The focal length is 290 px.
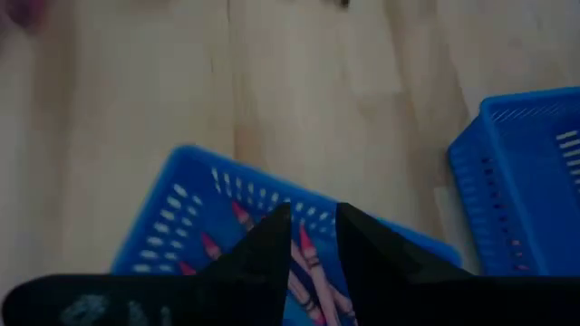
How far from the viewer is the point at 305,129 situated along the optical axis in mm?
216

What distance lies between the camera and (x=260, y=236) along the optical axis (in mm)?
75

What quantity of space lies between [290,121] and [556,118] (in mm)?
189

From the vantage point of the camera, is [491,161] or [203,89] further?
[203,89]

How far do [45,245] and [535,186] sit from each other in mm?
336

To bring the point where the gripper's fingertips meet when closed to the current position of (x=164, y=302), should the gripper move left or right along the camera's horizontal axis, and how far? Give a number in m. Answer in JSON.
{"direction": "left", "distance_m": 0.025}

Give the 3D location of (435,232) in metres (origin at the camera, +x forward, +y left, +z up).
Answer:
(0.204, -0.100, -0.047)

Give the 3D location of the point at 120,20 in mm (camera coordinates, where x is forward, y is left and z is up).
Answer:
(227, 133, 113)

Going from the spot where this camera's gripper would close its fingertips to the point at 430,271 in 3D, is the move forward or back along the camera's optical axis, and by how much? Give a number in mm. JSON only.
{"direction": "back", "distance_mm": 50}

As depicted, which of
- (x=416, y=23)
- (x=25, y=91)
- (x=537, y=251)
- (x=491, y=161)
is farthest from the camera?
(x=416, y=23)

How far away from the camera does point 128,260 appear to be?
13.0cm

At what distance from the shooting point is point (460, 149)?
206mm

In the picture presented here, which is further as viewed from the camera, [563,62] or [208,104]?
[563,62]

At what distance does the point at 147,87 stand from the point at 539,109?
0.878 ft

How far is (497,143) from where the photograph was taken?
0.547 feet

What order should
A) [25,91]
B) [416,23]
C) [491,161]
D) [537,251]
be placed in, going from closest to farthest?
[537,251]
[491,161]
[25,91]
[416,23]

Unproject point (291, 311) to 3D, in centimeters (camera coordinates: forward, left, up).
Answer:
(17.9, 0.0, -9.0)

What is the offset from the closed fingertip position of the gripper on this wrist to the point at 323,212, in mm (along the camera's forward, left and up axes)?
(48, -7, -6)

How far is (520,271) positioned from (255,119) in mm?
190

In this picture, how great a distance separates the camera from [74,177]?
0.193 meters

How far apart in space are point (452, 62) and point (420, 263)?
23.6cm

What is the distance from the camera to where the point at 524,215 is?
156 mm

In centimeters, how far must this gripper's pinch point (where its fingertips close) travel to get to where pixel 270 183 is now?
4.3

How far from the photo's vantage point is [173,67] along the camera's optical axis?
8.65 inches

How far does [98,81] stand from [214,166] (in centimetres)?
13.4

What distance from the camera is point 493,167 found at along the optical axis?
17.2 centimetres

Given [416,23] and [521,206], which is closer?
[521,206]
